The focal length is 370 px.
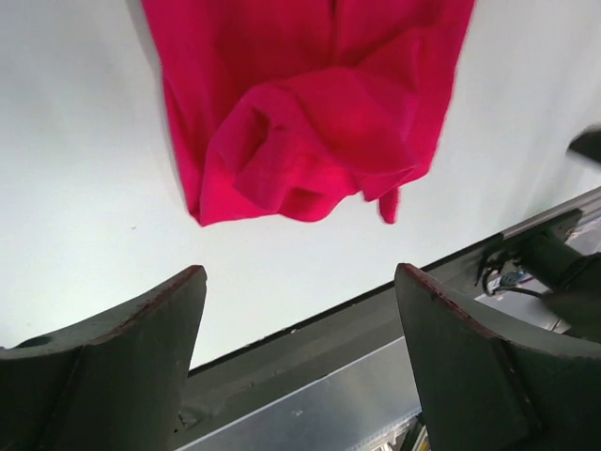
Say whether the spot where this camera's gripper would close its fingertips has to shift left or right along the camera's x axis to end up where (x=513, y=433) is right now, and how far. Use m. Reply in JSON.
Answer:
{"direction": "right", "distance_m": 0.043}

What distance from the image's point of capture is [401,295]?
0.140 metres

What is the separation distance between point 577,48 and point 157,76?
0.360 m

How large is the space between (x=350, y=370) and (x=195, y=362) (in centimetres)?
23.5

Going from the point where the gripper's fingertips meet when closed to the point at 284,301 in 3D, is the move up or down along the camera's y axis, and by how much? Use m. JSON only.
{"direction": "down", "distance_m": 0.055}

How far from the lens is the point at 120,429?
80 millimetres

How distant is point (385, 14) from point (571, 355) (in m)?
0.205

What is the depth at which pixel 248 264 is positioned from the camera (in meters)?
0.292

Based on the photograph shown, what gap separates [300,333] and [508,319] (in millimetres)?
312

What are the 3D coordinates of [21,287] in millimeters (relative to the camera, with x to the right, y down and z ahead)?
(-167, 39, 215)

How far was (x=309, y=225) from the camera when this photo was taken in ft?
0.977

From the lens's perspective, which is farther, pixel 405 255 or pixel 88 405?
pixel 405 255

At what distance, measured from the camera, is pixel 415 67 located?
0.226 meters

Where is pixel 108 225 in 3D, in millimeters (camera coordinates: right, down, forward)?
(-117, 1, 218)

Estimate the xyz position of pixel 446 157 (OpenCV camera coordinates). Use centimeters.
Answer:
(13.0, -6.0, 32.9)

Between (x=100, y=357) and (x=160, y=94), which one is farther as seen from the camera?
(x=160, y=94)

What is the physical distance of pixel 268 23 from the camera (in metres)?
0.181

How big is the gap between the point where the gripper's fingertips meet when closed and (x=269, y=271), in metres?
0.162

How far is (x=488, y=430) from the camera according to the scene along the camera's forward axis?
7.6cm

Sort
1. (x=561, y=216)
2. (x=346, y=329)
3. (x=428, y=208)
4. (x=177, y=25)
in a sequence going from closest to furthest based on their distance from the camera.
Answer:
(x=177, y=25) → (x=428, y=208) → (x=346, y=329) → (x=561, y=216)

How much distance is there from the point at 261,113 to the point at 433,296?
0.384 ft

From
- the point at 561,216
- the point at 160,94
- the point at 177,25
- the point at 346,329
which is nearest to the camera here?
the point at 177,25

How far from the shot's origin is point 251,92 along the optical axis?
17.0 centimetres

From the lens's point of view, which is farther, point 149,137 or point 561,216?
point 561,216

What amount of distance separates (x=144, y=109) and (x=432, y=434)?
0.192 meters

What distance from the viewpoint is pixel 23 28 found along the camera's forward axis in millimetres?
152

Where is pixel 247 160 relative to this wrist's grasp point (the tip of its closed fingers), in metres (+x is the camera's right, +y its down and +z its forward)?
(-0.027, -0.051, 0.041)
